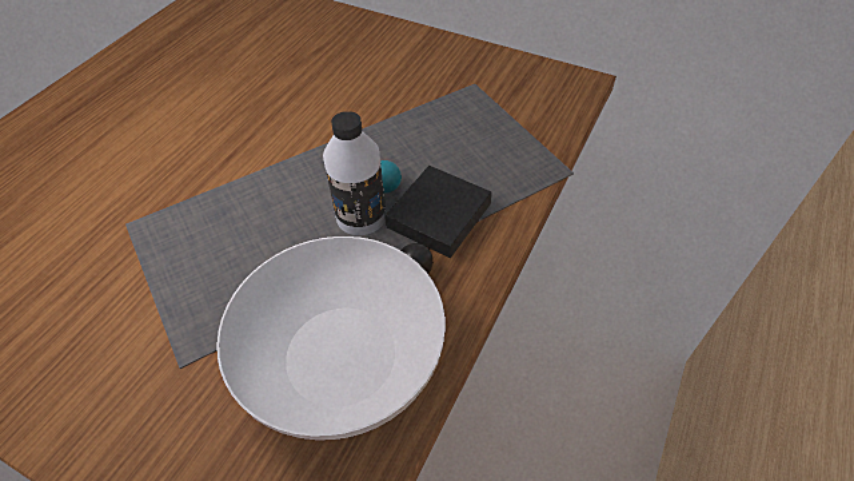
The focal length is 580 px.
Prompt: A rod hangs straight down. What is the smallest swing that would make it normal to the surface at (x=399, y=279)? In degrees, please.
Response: 53 degrees

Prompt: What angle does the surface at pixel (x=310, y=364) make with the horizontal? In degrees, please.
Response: 0 degrees

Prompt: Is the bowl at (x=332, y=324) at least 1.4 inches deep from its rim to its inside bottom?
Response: Yes

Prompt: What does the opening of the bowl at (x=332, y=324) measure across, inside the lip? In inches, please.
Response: 8.0 inches

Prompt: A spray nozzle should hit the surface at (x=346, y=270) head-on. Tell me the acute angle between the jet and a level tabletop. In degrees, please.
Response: 43 degrees

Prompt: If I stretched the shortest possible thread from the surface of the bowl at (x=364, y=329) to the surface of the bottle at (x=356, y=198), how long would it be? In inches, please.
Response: 2.1 inches

